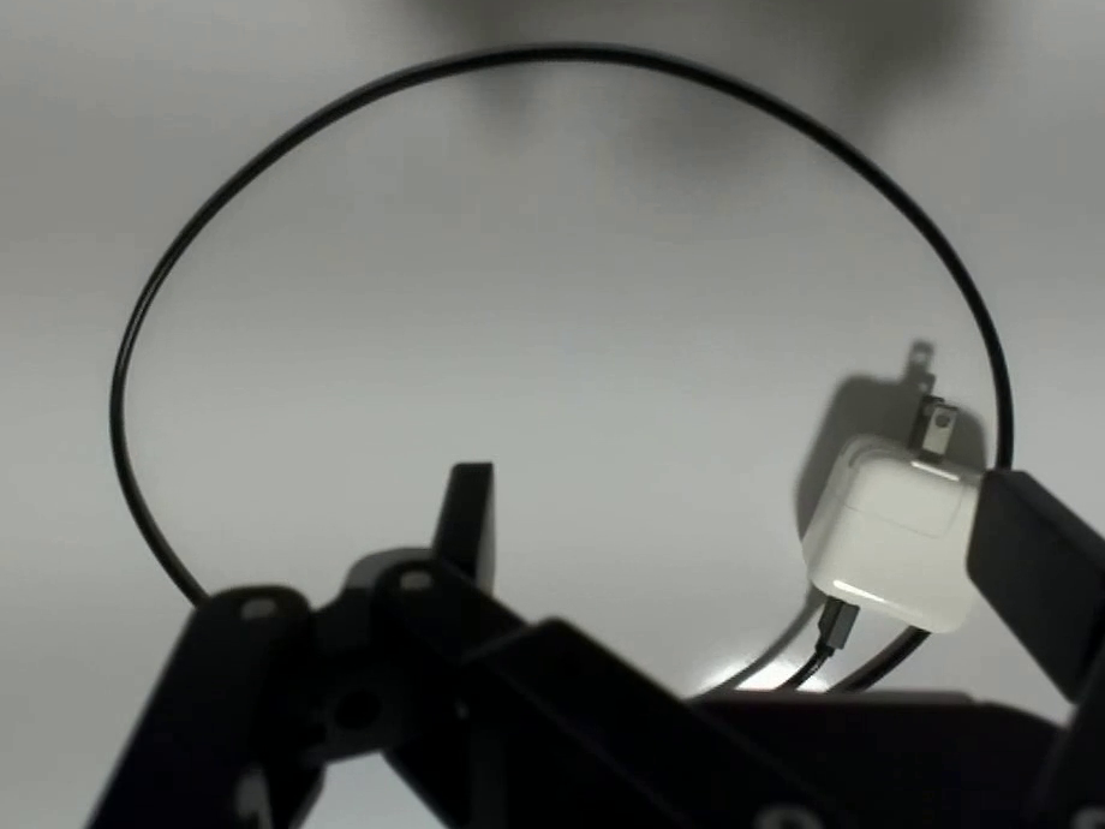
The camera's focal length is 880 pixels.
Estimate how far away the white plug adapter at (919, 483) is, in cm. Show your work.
True size ≈ 6.2 cm
Edge pixels: (874, 611), (947, 405)
Size in pixels = √((947 − 874)² + (611 − 405)²) = 219 px
Distance = focal length × true size ÷ size in pixels = 880 × 6.2 ÷ 219 = 24.9 cm
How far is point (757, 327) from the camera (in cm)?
27.0
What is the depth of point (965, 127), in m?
0.252
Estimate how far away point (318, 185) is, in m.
0.278
